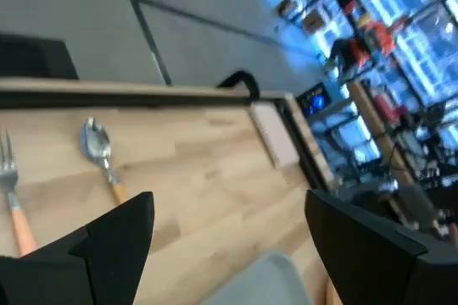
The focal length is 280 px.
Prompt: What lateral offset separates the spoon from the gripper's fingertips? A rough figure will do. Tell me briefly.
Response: About 0.16 m left, I think.

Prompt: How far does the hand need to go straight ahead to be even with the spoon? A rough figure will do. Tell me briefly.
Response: Something like 0.26 m.

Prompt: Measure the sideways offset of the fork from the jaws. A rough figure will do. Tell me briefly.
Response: That's 0.24 m left.

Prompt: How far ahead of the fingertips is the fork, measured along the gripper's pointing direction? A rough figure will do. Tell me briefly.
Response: Something like 0.19 m.

